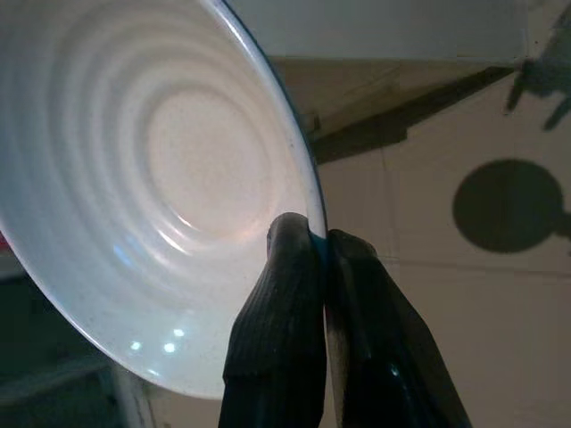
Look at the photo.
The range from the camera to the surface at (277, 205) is 13.0cm.
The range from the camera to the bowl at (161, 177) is 16.4cm.
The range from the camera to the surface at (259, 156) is 13.0cm.
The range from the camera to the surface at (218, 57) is 11.4cm.
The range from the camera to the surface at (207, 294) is 16.3cm.
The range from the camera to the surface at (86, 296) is 16.8cm.
